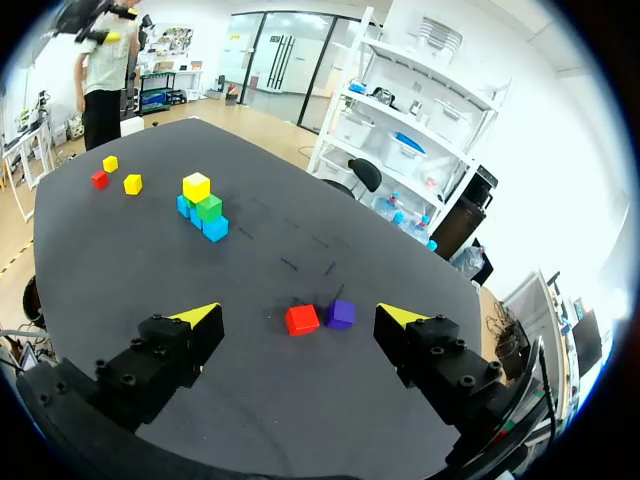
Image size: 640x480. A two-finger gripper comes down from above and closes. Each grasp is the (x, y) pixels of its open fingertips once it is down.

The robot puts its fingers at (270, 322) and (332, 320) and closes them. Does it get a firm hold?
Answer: No

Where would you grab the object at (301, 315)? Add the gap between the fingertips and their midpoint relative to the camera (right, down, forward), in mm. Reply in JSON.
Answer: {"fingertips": [[291, 299], [306, 350]], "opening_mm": 73, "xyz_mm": [-10, 117, 253]}

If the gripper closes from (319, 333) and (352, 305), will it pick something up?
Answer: Yes

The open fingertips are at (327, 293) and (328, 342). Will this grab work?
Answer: Yes

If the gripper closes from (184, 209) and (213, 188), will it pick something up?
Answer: Yes

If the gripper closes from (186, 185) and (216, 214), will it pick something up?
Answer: Yes

